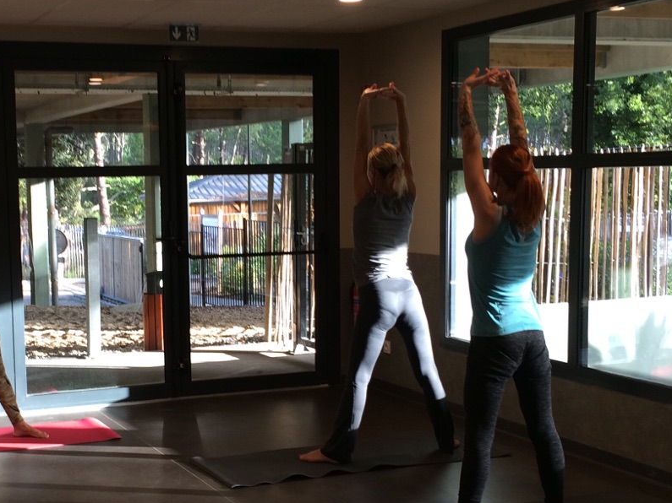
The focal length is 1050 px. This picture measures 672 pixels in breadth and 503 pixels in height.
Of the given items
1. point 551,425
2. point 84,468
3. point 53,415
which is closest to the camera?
point 551,425

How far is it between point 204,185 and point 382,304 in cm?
223

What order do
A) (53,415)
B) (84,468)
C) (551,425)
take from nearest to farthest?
(551,425), (84,468), (53,415)

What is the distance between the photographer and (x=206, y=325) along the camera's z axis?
7139mm

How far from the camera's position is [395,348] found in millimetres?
7142

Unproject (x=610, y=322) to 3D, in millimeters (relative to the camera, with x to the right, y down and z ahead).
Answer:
(1362, 364, 5470)

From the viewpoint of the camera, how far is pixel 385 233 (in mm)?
5232

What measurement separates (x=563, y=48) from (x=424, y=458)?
2245 mm

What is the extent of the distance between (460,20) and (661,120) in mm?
1667

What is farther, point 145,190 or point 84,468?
point 145,190

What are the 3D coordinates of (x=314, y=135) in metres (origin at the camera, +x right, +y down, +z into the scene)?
(-0.15, -0.80, 7.34)

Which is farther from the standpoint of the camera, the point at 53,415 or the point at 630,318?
the point at 53,415

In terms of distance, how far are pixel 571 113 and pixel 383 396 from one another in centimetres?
238

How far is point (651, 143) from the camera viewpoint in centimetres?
521

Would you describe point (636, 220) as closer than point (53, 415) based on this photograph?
Yes

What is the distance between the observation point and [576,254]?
18.5 ft

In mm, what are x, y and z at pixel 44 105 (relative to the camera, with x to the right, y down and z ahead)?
(-1822, -917, 6495)

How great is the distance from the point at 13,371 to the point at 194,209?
1.61 metres

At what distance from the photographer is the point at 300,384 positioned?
24.2 feet

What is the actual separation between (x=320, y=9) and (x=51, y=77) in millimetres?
1740

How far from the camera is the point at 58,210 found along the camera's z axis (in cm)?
662

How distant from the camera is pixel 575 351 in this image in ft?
18.5

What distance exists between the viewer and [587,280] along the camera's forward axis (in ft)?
18.4
